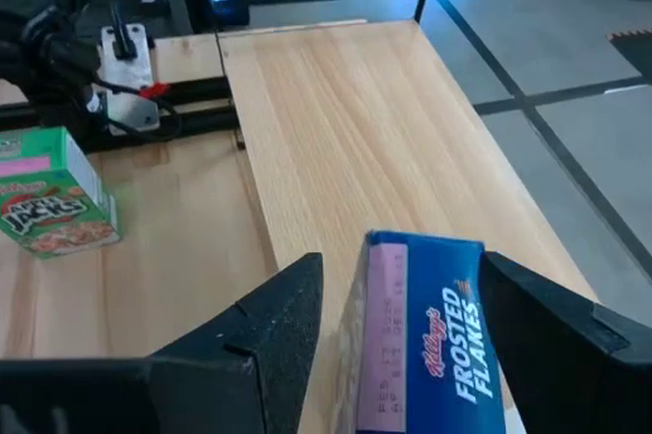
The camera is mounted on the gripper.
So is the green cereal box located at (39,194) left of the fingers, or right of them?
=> left
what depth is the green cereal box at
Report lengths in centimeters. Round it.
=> roughly 32 cm
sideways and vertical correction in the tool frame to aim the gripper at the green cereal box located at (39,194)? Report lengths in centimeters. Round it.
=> 27 cm to the left / 5 cm down
